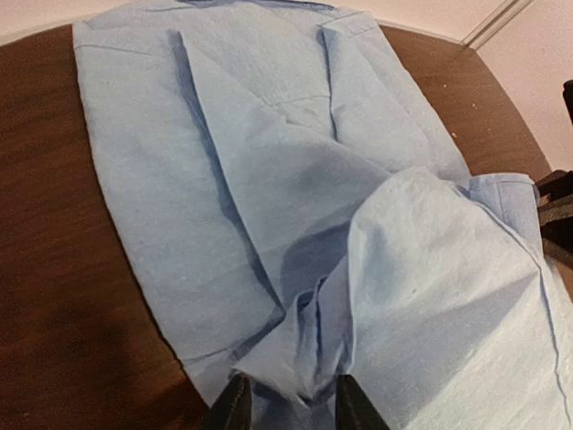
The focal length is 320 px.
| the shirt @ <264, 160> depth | 16 centimeters |
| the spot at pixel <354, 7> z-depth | 31 centimeters |
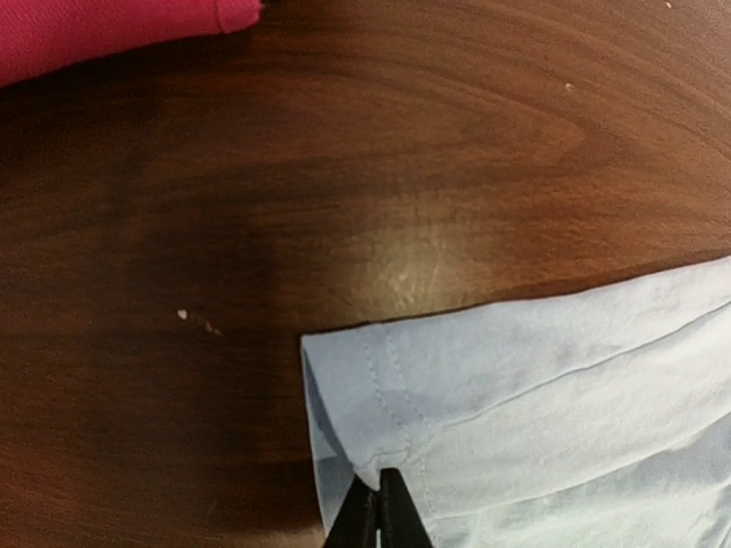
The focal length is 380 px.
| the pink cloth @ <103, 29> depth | 6 centimeters |
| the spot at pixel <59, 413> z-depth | 9 centimeters |
